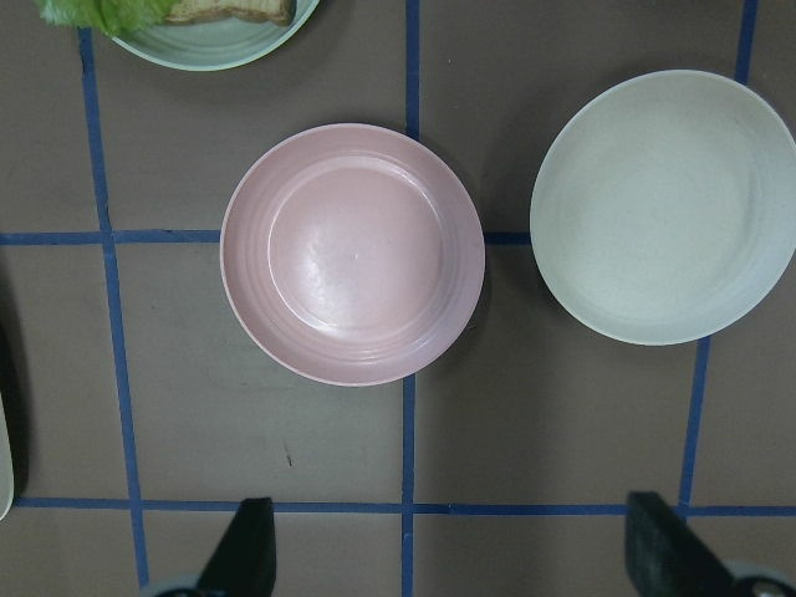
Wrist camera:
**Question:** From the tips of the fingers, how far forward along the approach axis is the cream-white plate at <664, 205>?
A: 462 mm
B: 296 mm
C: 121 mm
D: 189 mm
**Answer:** B: 296 mm

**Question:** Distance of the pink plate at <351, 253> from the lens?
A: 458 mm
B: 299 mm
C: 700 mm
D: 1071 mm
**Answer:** A: 458 mm

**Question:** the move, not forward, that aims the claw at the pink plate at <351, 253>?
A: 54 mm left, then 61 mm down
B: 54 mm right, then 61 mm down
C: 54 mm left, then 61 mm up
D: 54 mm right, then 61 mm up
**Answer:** C: 54 mm left, then 61 mm up

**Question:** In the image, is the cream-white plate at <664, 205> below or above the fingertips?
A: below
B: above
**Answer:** B: above

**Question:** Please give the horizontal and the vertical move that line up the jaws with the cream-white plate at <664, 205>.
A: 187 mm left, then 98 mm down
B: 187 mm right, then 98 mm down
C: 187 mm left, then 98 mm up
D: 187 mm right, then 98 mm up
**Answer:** D: 187 mm right, then 98 mm up

